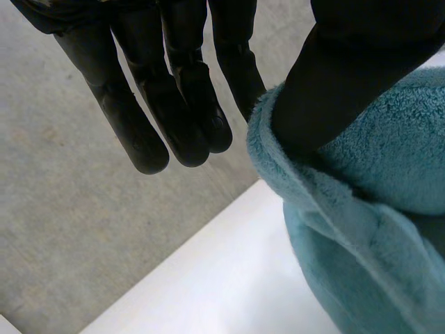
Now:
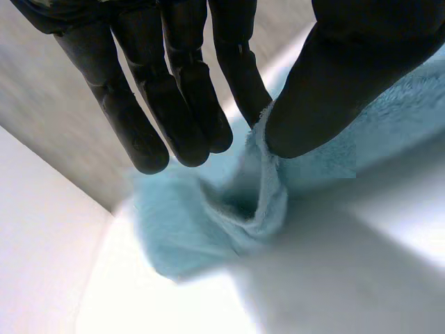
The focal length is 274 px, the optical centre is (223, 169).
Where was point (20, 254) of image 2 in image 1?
out of view
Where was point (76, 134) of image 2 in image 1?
[30, 269]
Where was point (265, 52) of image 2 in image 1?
[227, 192]
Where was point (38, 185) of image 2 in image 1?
out of view
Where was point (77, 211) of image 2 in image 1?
out of view
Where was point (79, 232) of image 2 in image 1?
out of view
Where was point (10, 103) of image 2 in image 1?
out of view
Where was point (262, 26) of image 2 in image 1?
[223, 170]
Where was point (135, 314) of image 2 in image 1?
out of view
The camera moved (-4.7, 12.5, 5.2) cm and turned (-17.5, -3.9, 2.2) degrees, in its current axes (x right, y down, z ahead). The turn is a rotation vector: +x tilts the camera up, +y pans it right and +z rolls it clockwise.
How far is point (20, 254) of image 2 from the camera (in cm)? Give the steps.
Same point in image 1: out of view, so can't triangulate
Depth by eye ≈ 39.7 cm
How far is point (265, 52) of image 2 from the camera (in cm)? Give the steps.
Same point in image 1: (227, 192)
Lens distortion: small
Corrected for the turn = (227, 192) rotated by (17.5, 3.9, -2.2) degrees = (245, 107)
Disparity in y = 107 − 52 = 55 px
Pixels from centre = 107 − 169 = -62 px
Depth = (focal length × move down − pixels from centre × move ahead) / disparity = (274 × 12.5 − (-62) × 5.2) / 55 = (3425 − (-322.4)) / 55 = 3747.4 / 55 = 68.1 cm
